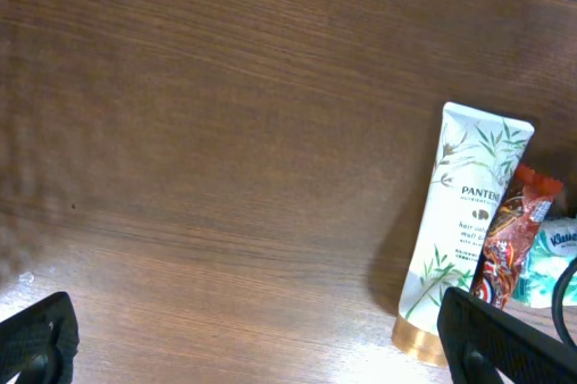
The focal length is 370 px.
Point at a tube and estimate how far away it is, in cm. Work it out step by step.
Position in the image: (484, 139)
Edges: (426, 362), (490, 113)
Apparent size = sqrt((490 - 426)^2 + (362 - 113)^2) = 257 px
Actual size ≈ 21.3 cm
Distance from the camera = focal length * actual size / apparent size = 370 * 21.3 / 257 = 30.7 cm
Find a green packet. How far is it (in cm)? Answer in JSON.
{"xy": [558, 245], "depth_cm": 30.3}
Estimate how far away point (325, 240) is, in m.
0.335
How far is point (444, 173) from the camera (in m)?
0.304
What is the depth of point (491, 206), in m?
0.295
